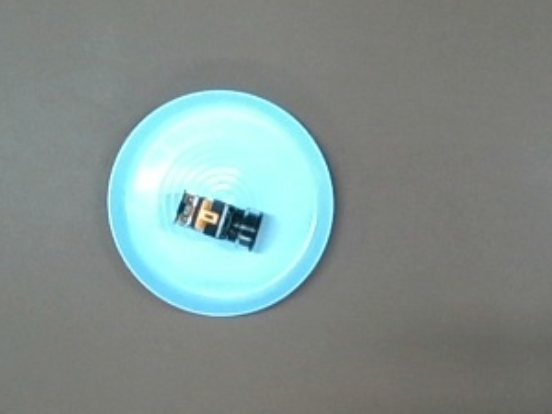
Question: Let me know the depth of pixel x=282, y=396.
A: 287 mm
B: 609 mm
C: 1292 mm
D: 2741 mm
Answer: B

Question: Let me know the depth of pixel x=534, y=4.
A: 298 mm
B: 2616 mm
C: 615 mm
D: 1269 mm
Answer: C

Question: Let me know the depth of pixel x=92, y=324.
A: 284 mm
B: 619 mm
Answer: B

